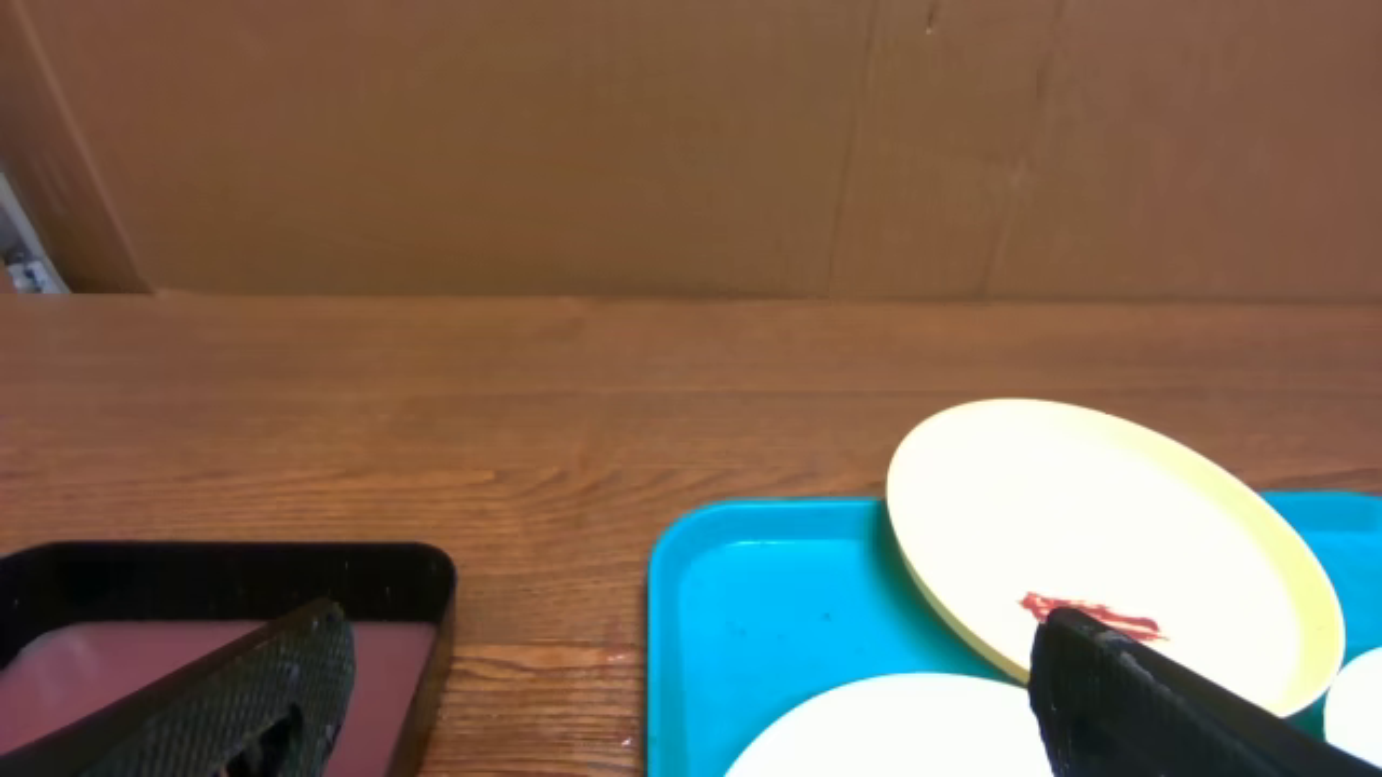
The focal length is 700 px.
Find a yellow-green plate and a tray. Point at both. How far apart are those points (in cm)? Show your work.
Yellow-green plate: pixel (1082, 529), depth ≈ 35.2 cm
Tray: pixel (743, 605), depth ≈ 31.4 cm
Gap across the image ≈ 17.6 cm
Depth gap = 35.2 − 31.4 = 3.8 cm
Total distance = √(gap across the image² + depth gap²) = √(17.6² + 3.8²) = 18.0 cm
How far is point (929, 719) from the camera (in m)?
0.26
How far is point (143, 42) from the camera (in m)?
0.52
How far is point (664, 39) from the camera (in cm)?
50.9
